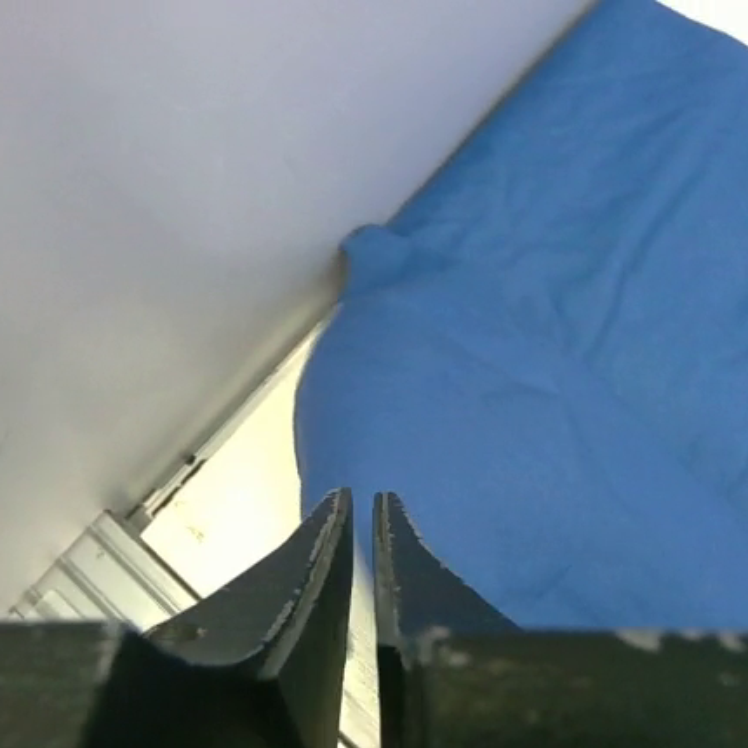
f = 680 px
finger-to-blue cloth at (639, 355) gap	37 centimetres
